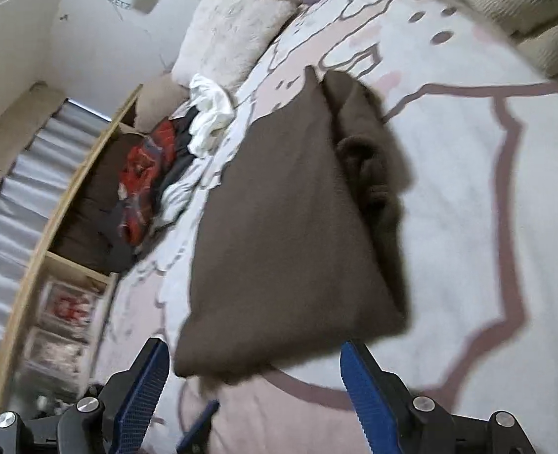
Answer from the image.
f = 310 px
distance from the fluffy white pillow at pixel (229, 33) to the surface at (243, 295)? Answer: about 0.844 m
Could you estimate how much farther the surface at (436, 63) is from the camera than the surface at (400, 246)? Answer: about 0.042 m
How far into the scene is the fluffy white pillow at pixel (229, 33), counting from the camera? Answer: about 0.772 m
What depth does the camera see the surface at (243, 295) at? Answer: about 0.230 m
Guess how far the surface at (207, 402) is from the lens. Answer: about 0.245 m
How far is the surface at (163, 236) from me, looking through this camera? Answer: about 0.688 m
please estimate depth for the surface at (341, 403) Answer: about 0.145 m
